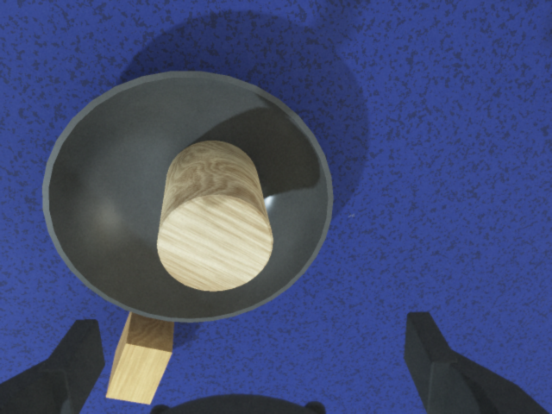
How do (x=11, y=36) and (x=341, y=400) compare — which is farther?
(x=341, y=400)

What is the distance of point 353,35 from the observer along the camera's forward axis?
0.258 m

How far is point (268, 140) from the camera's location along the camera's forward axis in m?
0.268

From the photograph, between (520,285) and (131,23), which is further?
(520,285)

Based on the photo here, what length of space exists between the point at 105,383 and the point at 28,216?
14.9 cm

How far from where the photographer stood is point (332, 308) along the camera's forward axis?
0.352 meters

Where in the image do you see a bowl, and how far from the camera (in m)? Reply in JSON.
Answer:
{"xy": [130, 174], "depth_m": 0.275}

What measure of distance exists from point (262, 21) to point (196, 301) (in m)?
0.169

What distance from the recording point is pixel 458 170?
0.309 meters

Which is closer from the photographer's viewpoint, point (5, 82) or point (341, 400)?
point (5, 82)

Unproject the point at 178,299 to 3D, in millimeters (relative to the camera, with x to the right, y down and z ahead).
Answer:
(-61, 58, 294)

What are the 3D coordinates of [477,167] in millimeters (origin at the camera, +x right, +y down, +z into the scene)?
(133, -26, 310)

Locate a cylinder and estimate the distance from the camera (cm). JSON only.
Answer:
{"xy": [213, 218], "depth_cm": 21.6}

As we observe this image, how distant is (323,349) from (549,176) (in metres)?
0.207

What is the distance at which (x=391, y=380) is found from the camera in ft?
1.316

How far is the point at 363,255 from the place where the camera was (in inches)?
13.09

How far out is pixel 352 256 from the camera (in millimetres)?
331

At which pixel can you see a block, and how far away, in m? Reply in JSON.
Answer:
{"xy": [141, 359], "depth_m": 0.297}

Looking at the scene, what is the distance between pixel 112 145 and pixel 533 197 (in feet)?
0.915

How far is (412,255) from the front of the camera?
1.111 feet
